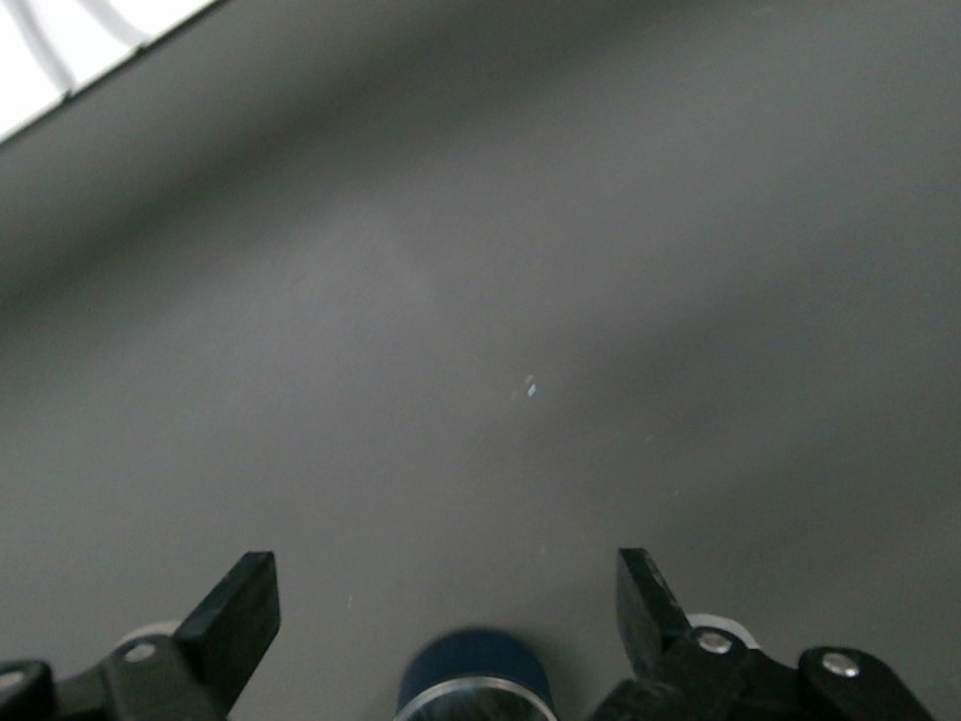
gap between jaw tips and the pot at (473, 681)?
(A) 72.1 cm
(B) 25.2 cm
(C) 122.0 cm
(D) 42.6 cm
D
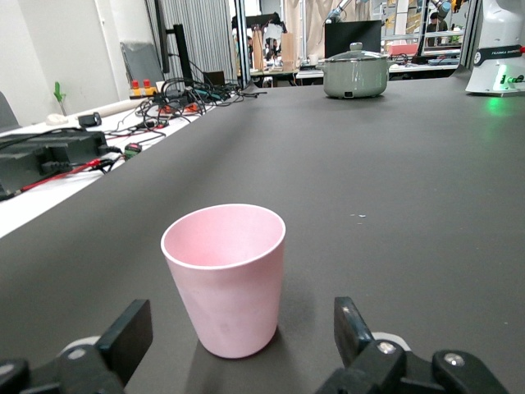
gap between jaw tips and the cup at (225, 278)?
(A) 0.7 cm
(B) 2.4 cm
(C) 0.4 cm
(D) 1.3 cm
B
